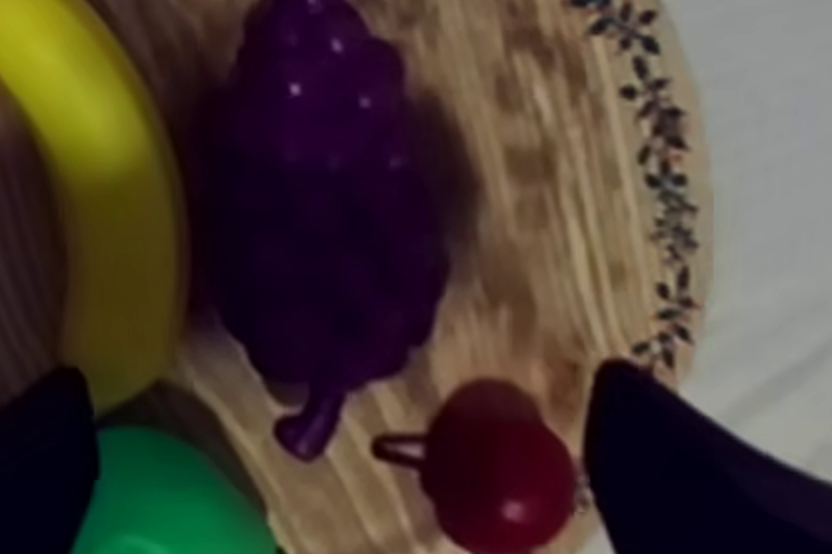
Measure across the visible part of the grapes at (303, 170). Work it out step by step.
Physical size ≈ 10.1 cm
Edge pixels: (255, 8), (366, 382)
Apparent size = √((366 - 255)² + (382 - 8)²) = 390 px
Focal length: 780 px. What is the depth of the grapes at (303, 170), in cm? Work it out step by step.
Distance from the camera = focal length × physical size / apparent size = 780 × 10.1 / 390 = 20.2 cm
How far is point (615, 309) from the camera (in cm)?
26.4
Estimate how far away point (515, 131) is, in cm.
24.8
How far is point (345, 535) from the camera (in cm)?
24.5
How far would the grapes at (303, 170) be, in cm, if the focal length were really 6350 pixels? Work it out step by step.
Distance from the camera = focal length × physical size / apparent size = 6350 × 10.1 / 390 = 164.4 cm
